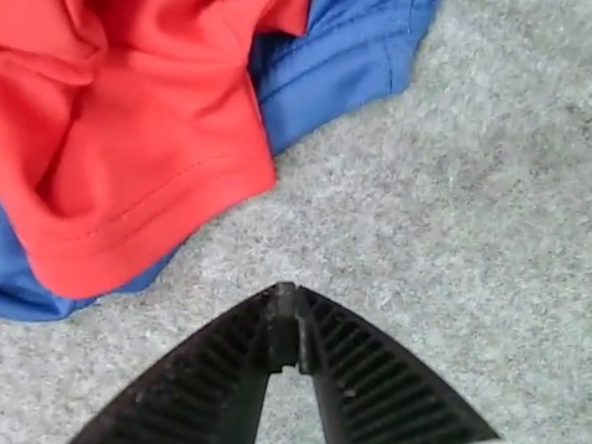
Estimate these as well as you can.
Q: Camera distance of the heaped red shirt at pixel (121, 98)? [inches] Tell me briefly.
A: Approximately 6.3 inches.
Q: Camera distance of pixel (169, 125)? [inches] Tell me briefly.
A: Approximately 6.4 inches.
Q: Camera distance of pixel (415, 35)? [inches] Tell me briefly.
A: Approximately 6.1 inches.
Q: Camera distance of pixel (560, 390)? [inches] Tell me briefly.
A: Approximately 8.2 inches.
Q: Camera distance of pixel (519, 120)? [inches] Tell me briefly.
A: Approximately 6.8 inches.
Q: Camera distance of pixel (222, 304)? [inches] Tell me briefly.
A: Approximately 7.9 inches.
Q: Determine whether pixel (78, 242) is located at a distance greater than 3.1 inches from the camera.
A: Yes
